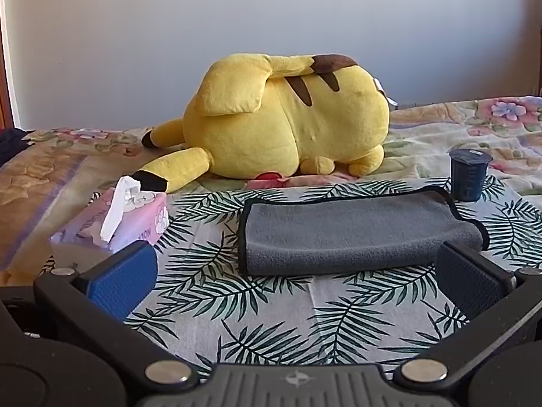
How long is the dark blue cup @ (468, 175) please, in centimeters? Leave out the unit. 8.1
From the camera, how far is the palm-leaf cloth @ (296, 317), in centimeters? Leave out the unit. 39.2
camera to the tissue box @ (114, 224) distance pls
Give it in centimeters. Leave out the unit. 43.6
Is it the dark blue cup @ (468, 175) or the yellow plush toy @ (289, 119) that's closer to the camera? dark blue cup
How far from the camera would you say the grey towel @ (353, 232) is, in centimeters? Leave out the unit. 53.0
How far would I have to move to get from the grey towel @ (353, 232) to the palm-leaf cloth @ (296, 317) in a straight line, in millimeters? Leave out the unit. 165
